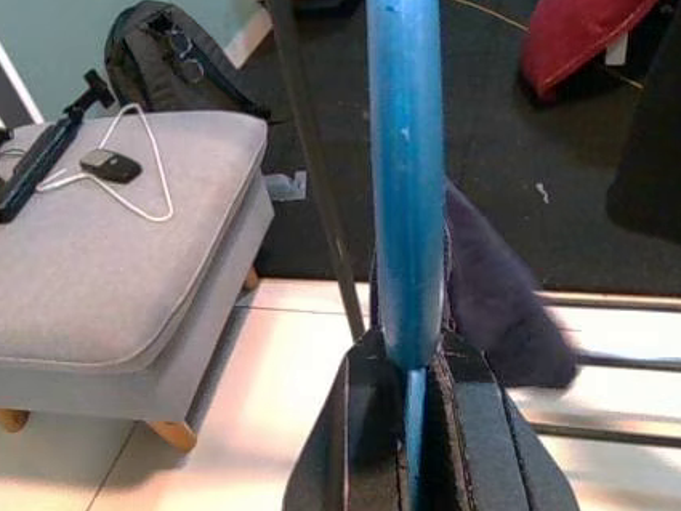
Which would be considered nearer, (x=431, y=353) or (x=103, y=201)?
(x=431, y=353)

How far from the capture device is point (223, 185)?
0.958 metres

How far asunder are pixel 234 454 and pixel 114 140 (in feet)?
1.813

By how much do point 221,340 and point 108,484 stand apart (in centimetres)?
31.6

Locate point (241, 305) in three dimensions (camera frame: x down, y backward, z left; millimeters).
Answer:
(97, -1270, 195)

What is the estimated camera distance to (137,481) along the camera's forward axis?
1.015 metres

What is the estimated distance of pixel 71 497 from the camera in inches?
40.11

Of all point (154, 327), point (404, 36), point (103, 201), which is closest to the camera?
point (404, 36)

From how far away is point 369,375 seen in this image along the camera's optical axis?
3.36 inches

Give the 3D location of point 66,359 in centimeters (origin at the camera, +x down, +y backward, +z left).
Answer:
(12.4, -77.2, 32.8)

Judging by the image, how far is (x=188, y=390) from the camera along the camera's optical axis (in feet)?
2.992

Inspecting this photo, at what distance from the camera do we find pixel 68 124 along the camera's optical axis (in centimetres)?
110.8

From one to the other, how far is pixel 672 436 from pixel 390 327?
2.999 feet

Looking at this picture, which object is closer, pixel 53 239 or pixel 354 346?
pixel 354 346

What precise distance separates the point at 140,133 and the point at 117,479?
56.6cm

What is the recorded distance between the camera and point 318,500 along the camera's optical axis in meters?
0.071

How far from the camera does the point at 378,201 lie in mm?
71

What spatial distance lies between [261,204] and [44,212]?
35.7 cm

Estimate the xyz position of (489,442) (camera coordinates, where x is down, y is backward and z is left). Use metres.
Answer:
(0.022, -0.075, -0.018)

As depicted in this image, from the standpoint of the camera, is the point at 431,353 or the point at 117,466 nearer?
the point at 431,353

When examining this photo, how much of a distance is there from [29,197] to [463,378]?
1.037 m

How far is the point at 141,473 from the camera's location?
1025mm

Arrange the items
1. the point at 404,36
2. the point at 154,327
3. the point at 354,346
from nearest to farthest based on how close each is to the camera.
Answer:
the point at 404,36, the point at 354,346, the point at 154,327
